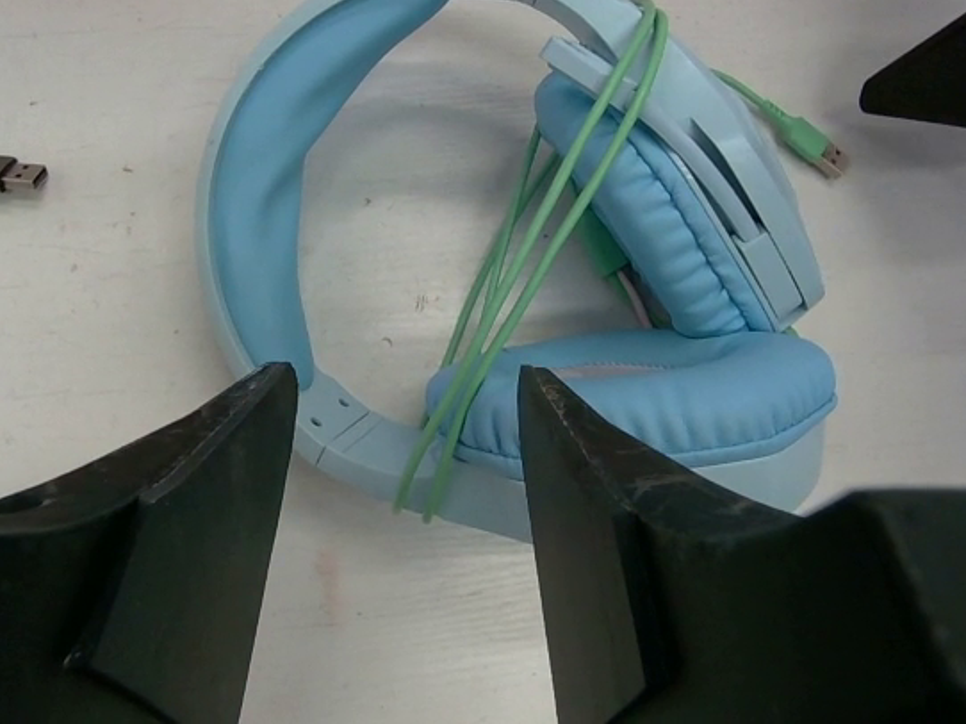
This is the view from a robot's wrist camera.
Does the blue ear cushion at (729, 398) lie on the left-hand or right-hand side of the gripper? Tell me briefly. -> I'm going with right.
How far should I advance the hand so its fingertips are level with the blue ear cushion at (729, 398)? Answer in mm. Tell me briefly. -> The blue ear cushion at (729, 398): 8mm.
